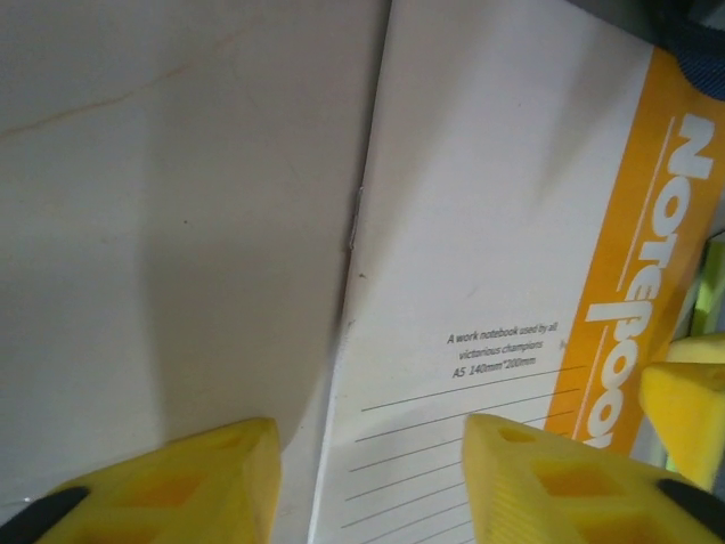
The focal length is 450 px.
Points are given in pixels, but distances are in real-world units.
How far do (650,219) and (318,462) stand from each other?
0.387 feet

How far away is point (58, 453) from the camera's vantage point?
0.071m

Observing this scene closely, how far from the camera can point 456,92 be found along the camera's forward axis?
0.284ft

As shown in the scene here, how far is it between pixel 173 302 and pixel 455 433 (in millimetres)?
81

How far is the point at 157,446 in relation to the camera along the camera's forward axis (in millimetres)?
79

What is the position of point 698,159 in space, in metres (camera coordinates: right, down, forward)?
(0.104, -0.035, 0.137)

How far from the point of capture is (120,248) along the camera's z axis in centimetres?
6.6

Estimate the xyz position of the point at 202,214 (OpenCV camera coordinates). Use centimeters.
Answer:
(-2.5, -0.9, 7.0)

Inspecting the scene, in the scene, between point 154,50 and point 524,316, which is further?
point 524,316

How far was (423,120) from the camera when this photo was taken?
8.5 centimetres

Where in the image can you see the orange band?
(620,251)

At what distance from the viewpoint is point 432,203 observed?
0.092 meters

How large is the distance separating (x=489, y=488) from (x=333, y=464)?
0.128 feet

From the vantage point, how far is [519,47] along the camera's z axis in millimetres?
91

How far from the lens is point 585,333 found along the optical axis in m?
0.135

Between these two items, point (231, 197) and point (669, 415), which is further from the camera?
point (669, 415)

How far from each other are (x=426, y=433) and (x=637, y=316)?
87 millimetres

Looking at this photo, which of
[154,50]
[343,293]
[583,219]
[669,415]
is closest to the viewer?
[154,50]

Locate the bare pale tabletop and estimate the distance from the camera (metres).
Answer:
[169, 169], 0.066 metres
